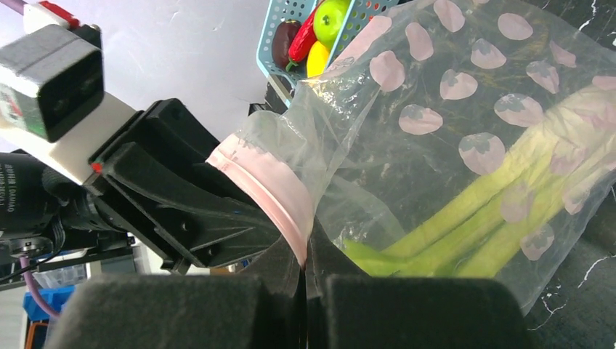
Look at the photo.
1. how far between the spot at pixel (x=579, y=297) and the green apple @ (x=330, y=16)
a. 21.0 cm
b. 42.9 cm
b. 42.9 cm
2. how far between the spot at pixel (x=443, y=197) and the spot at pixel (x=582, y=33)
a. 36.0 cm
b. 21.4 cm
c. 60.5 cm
b. 21.4 cm
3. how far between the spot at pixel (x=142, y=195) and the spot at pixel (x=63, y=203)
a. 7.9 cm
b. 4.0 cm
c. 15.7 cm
a. 7.9 cm
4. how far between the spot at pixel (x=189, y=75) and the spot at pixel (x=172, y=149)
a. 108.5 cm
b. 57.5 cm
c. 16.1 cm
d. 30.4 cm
b. 57.5 cm
